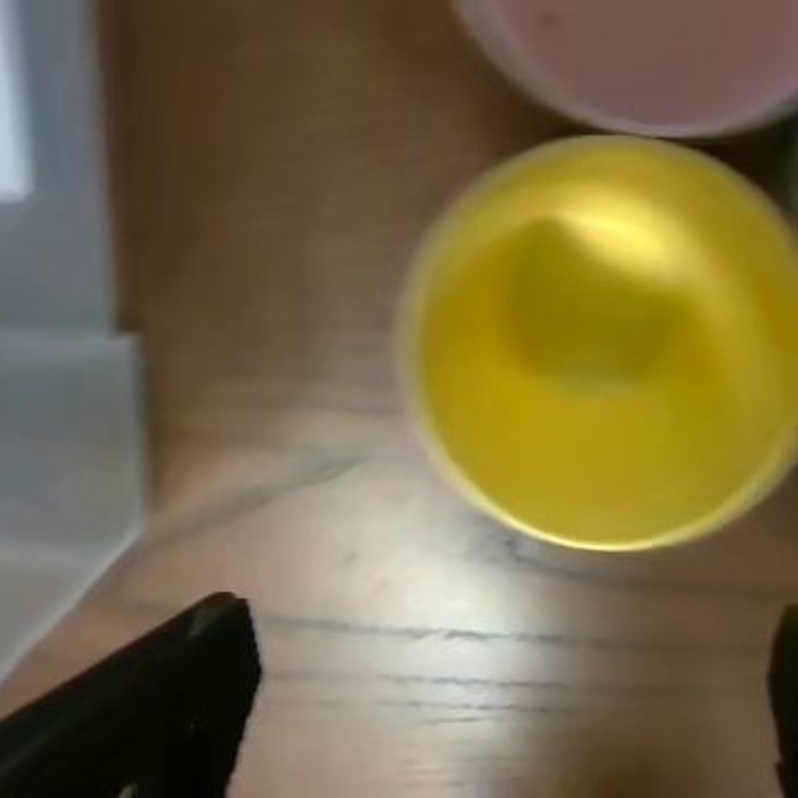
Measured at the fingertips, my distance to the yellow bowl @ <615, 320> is 13.2 centimeters.
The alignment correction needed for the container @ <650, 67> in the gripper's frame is 2.5 centimeters to the right and 7.1 centimeters up.
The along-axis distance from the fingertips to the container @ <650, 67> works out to 6.1 centimeters.
